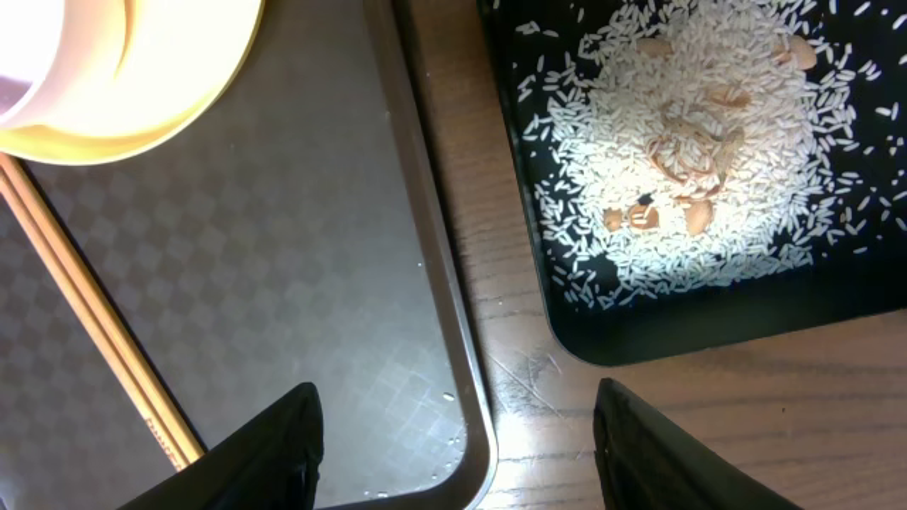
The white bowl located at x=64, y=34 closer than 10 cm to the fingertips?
No.
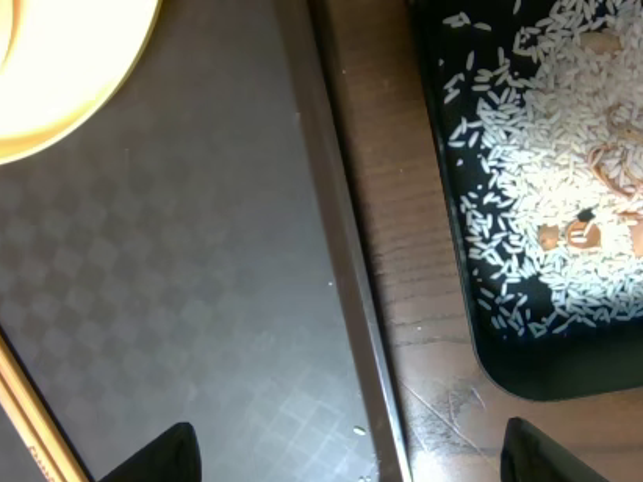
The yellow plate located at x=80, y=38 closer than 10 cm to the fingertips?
No.
